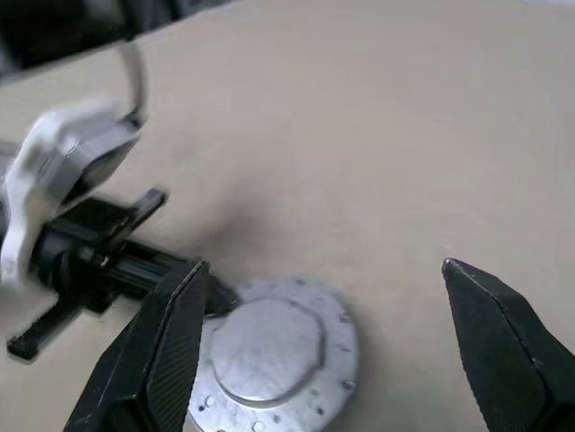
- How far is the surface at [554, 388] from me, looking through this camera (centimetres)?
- 6.1 cm
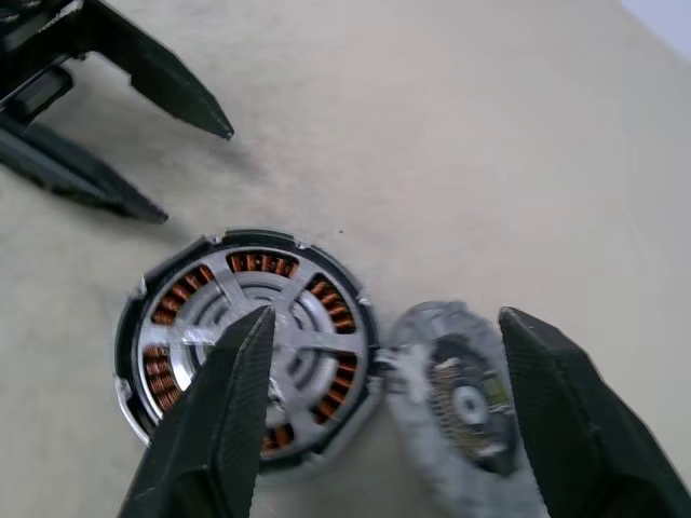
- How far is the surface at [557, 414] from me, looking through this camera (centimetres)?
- 7.5 cm
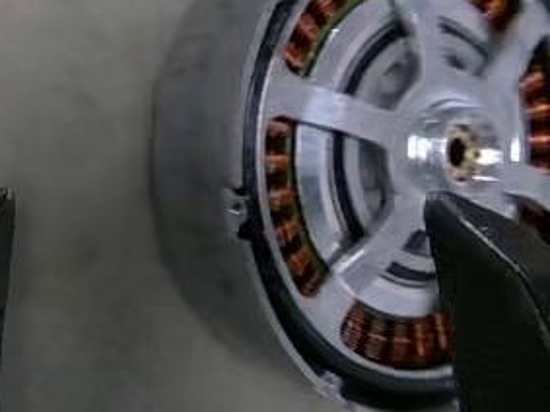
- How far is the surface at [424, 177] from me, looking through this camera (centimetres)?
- 12.3 cm
